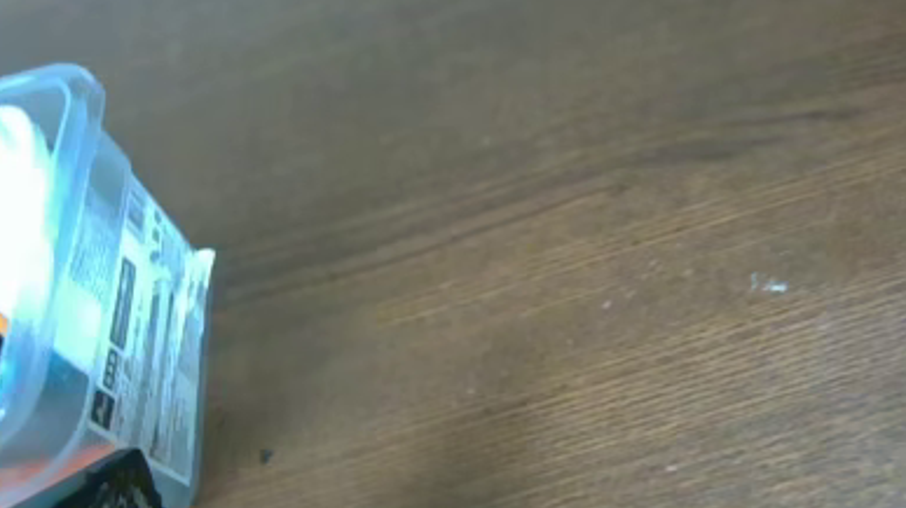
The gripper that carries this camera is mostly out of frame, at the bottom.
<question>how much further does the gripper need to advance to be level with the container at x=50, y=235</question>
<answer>10.9 cm</answer>
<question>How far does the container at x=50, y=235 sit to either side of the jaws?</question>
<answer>12.6 cm to the left</answer>
